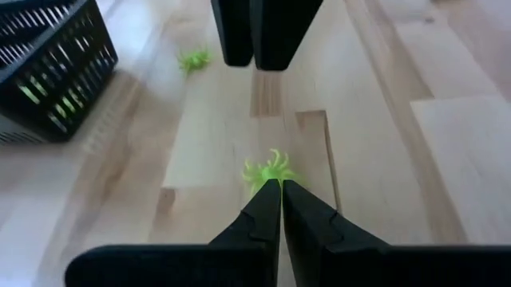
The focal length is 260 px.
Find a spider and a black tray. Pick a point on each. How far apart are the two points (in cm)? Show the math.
Spider: at (270, 169), depth: about 12.7 cm
Black tray: at (48, 72), depth: about 14.7 cm
Difference across the image: about 13.7 cm
Depth difference = 14.7 - 12.7 = 2.0 cm
Straight-line distance = sqrt(difference across the image^2 + depth difference^2) = sqrt(13.7^2 + 2.0^2) = 13.8 cm
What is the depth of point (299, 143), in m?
0.134
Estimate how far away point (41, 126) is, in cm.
15.1
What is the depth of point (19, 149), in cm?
17.3
